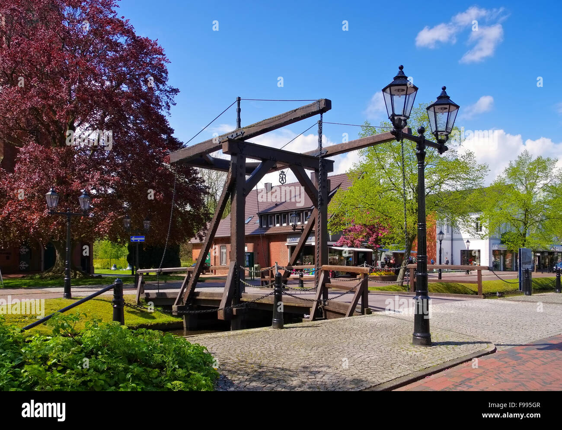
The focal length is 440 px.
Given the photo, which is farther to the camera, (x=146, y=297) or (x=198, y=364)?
(x=146, y=297)

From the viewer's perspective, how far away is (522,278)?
19406mm

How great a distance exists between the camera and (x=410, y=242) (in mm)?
21234

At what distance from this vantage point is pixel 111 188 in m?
20.9

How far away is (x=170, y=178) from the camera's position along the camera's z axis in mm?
22578

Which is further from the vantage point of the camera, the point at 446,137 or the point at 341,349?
the point at 446,137

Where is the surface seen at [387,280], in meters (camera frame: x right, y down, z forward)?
(6.34, 3.94, 26.59)

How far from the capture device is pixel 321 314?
11.0 metres

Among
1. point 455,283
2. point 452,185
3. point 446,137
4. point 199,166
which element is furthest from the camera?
point 452,185

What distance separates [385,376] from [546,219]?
89.8 ft

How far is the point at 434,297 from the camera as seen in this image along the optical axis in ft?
50.4

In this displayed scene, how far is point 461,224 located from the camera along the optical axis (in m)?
21.6

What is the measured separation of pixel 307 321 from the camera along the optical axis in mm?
10500

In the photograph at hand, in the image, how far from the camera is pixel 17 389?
354 centimetres

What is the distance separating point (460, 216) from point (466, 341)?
14.6m

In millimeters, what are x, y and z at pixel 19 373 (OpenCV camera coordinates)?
(-2273, 1376, 3863)

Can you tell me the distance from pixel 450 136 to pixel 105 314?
16.6 meters

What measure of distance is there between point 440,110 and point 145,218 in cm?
1604

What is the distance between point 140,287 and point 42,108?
465 inches

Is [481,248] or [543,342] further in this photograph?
[481,248]

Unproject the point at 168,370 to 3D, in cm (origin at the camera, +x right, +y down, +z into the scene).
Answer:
(-109, 150, 430)

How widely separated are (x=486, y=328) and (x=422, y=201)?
11.4ft

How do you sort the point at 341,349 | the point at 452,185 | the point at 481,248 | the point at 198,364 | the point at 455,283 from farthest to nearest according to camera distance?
the point at 481,248, the point at 452,185, the point at 455,283, the point at 341,349, the point at 198,364
